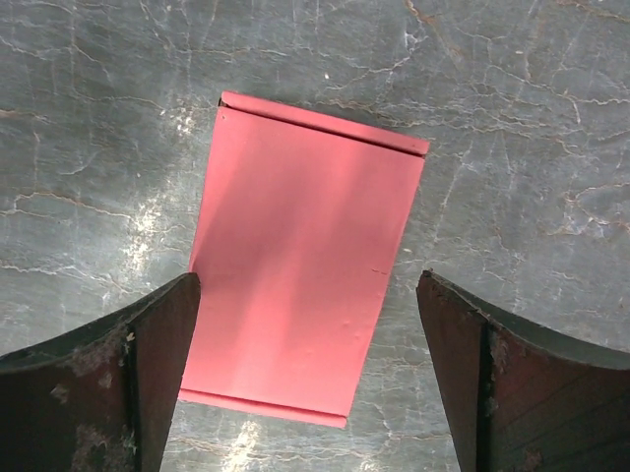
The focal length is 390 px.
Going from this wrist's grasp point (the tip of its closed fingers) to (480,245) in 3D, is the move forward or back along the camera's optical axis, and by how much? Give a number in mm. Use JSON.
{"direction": "forward", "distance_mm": 40}

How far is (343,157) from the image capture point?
146 millimetres

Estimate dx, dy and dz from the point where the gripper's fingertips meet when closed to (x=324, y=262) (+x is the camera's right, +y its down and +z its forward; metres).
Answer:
(0.007, -0.008, 0.005)

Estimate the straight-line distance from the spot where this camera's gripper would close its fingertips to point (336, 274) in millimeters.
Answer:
14

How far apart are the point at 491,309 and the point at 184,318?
0.099m

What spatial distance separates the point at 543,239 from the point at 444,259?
52 mm

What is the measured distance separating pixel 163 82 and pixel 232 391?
0.439 ft

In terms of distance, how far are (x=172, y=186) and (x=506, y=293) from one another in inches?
6.74

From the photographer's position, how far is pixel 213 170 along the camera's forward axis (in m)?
0.144

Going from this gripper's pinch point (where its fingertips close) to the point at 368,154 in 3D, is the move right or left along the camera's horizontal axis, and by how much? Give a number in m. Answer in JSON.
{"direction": "right", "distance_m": 0.023}

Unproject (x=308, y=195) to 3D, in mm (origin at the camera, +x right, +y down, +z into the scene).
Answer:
(-2, -16, 148)

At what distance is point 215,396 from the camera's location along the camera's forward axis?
0.163 m

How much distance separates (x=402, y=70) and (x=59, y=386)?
164 mm

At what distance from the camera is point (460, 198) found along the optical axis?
0.182m

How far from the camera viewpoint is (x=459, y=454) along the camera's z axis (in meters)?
0.112

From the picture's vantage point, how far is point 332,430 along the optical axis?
206mm

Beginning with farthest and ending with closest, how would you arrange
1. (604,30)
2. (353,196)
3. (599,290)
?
(599,290), (604,30), (353,196)

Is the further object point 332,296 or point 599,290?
point 599,290

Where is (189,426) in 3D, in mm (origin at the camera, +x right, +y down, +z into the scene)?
(-64, 98, 197)

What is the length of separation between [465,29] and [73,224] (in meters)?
0.192

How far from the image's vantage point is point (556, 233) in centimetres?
19.1

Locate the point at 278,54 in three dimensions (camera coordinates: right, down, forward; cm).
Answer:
(-1.5, -7.7, 16.1)

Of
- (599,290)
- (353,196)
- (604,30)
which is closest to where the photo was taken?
(353,196)

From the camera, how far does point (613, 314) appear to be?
205 mm

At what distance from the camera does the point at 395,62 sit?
16.6 cm

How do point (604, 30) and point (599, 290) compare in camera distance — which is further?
point (599, 290)

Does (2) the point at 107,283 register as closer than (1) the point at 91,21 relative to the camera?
No
